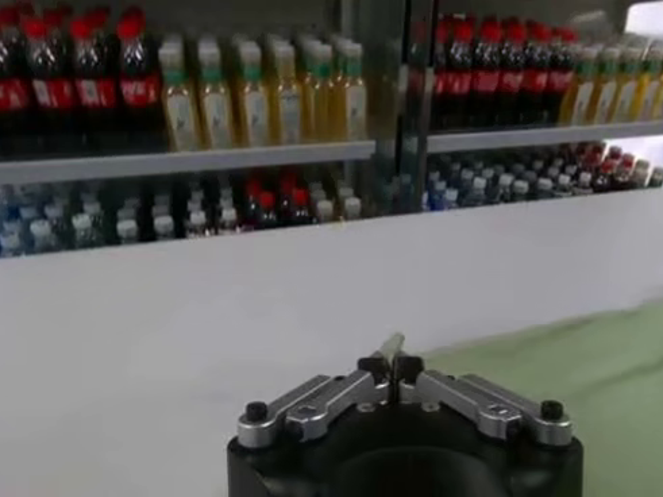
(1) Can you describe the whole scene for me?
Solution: A gripper with metal linkages points over a plain white surface, with some pale green material to the right. Behind it are shelves filled with rows of bottles, including dark ones with red caps and labels and others holding a yellowish liquid.
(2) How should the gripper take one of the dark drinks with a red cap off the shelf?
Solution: Grip it gently around the body and keep it upright.
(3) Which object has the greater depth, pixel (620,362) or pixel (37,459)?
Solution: Pixel (620,362).
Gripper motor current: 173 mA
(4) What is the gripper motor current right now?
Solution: 173 mA
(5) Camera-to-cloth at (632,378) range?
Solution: Approximately 28.9 centimetres.
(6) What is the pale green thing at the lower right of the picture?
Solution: It looks like a cloth.
